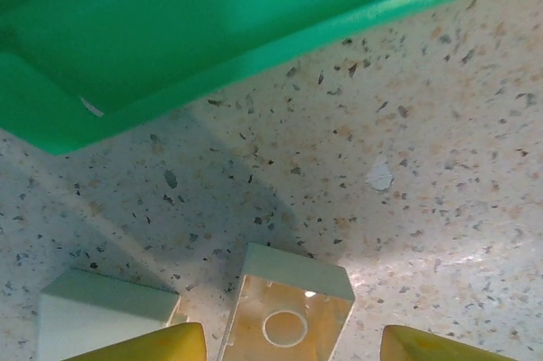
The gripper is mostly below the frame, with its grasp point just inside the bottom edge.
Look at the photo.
> Is the cream lego brick @ (294, 303) still farther away than 2 cm along the line the tool tip is pointing? Return JSON.
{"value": false}
